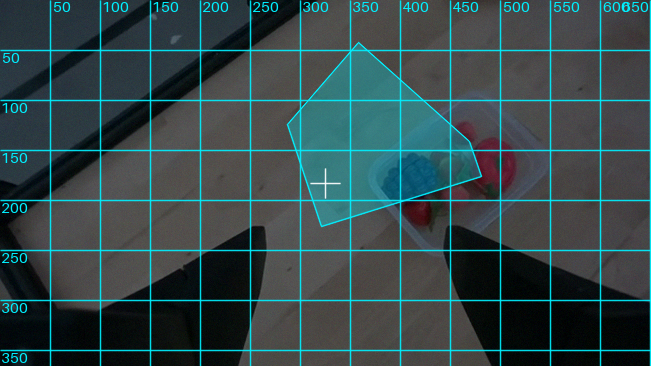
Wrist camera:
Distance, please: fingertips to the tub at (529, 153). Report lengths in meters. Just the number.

0.350

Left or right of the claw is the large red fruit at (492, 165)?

right

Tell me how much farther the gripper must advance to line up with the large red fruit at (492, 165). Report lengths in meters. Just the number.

0.237

